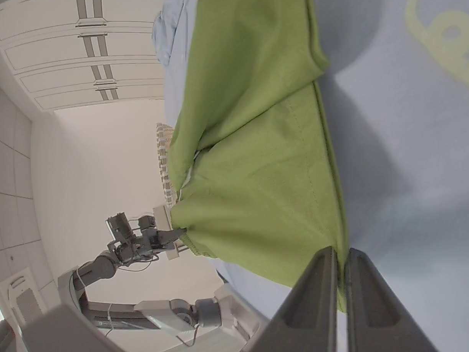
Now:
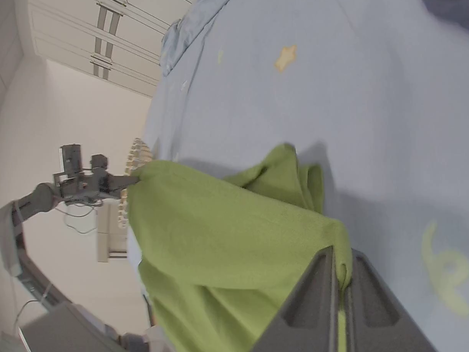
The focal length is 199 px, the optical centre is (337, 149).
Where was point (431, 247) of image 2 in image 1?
[420, 20]
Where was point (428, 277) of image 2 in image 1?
[430, 56]
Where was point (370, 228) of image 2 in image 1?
[350, 38]
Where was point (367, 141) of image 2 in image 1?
out of view
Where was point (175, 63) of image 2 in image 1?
[171, 50]
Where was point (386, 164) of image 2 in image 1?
out of view
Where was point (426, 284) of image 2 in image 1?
[431, 66]
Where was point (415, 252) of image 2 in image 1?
[404, 35]
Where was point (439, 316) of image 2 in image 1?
[464, 105]
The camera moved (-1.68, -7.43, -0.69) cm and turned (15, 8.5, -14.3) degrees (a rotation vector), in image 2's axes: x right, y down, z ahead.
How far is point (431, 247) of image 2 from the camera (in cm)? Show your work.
In image 1: (420, 20)
Lens distortion: too large to triangulate
Estimated depth ≈ 9.1 cm
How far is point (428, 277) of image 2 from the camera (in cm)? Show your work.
In image 1: (430, 56)
Lens distortion: too large to triangulate
Estimated depth ≈ 8.8 cm
